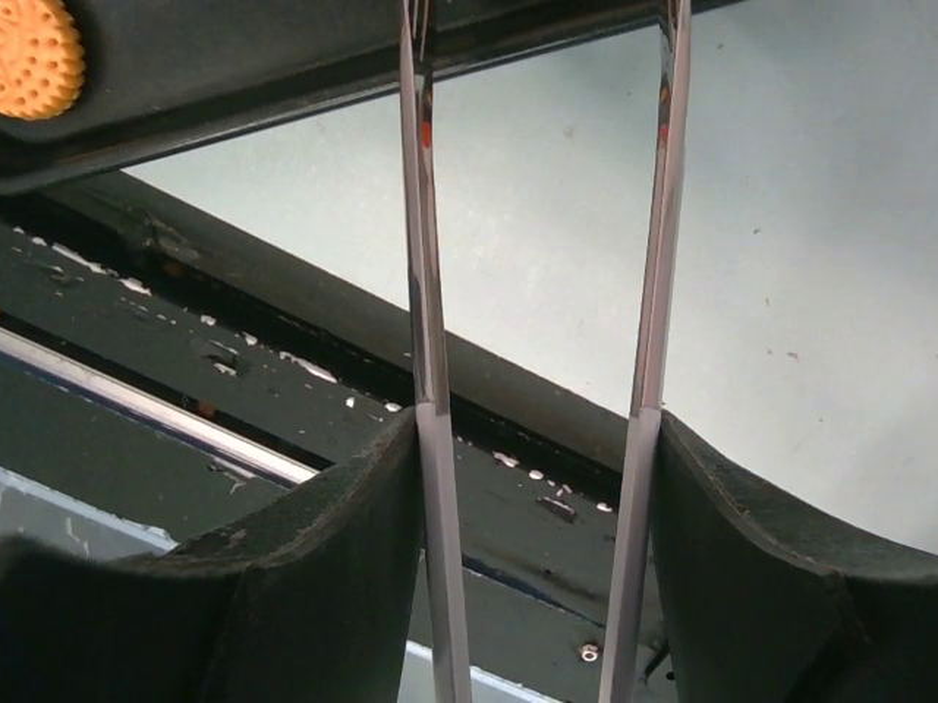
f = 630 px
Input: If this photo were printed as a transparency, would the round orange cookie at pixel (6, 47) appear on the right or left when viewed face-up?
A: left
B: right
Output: A
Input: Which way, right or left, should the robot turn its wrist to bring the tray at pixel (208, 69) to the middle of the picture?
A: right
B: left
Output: B
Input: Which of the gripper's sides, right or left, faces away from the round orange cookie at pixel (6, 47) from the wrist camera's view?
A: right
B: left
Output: A
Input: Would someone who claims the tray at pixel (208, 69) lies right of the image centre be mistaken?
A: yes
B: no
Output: A
